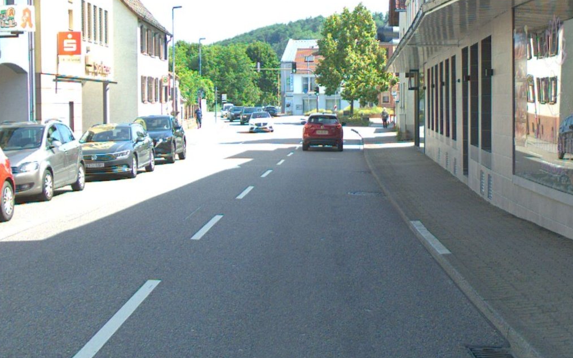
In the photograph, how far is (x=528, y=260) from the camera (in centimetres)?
915

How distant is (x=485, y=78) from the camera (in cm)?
1643

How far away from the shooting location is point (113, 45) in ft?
136

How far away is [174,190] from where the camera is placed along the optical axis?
19.2m

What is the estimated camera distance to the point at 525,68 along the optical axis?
13542 mm

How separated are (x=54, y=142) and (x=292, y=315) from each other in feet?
43.6

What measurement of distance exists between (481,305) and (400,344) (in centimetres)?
152

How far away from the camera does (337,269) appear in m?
9.60

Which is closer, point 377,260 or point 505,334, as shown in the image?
point 505,334

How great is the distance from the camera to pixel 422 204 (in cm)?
1562

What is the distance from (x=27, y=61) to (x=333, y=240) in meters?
20.0

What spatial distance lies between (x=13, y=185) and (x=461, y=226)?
7.25 meters

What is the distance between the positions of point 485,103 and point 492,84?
357 millimetres

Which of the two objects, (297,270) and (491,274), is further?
(297,270)

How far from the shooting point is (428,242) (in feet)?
37.5

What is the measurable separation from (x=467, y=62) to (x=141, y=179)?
898cm

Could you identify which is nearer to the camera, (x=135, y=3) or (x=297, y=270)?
(x=297, y=270)

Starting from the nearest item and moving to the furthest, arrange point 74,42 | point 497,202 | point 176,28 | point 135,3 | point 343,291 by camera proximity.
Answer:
point 343,291
point 497,202
point 74,42
point 135,3
point 176,28

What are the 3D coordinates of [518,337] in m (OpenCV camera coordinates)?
(1.64, 1.07, 6.45)

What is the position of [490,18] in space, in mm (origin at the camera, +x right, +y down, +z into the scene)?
(3334, -2495, 14668)

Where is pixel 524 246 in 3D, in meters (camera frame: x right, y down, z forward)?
(2.67, 0.72, 10.14)

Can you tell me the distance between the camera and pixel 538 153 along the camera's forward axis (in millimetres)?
13632

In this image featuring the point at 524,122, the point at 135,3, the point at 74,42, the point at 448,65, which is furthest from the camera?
the point at 135,3
